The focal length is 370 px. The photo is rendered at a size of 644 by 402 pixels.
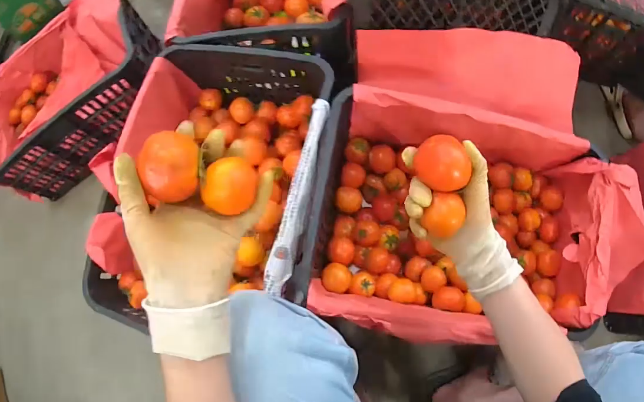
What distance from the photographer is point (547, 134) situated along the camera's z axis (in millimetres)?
524

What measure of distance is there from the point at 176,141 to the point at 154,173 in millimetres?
30

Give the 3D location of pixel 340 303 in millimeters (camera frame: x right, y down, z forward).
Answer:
(24, 138, 479)

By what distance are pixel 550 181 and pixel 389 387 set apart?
0.552 m

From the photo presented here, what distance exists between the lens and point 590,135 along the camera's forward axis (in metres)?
0.758

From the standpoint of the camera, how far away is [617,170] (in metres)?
0.472

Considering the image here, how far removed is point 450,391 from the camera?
0.613 meters

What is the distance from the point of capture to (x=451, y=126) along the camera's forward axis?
23.33 inches

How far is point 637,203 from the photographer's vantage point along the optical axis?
47.7 cm

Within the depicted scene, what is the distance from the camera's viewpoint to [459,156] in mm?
343

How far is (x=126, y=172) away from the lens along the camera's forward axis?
244mm

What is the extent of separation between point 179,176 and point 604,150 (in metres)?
0.951

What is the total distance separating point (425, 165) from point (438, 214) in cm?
5.7

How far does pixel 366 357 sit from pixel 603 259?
495 mm

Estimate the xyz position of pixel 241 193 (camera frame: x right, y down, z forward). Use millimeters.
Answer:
(-64, -6, 283)

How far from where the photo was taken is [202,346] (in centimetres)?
24.0

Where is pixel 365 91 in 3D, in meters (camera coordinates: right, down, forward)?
(0.066, -0.169, 0.542)
